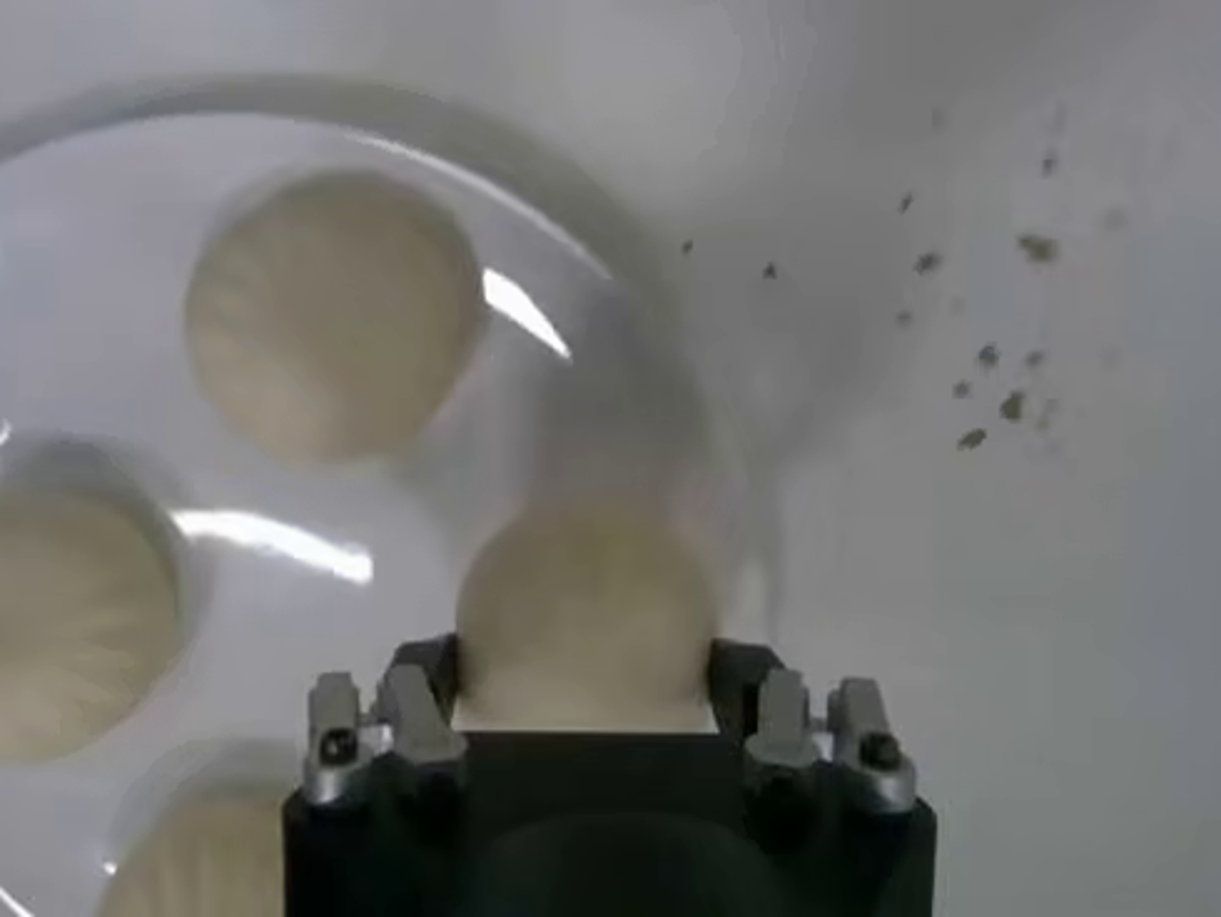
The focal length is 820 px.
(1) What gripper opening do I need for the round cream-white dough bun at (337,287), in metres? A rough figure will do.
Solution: 0.10 m
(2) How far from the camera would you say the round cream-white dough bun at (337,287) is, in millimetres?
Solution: 266 mm
